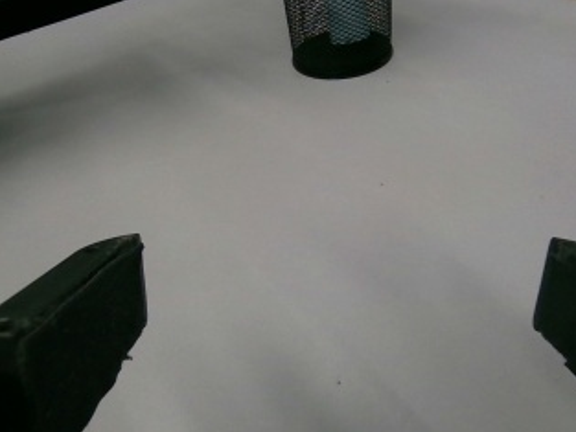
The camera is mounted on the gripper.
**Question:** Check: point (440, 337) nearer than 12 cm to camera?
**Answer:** No

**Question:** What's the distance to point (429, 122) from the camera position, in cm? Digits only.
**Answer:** 24.7

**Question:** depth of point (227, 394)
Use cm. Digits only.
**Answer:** 15.3

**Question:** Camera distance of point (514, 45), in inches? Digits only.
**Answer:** 11.6

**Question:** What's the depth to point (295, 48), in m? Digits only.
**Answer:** 0.311

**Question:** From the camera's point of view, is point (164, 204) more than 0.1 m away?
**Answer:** Yes

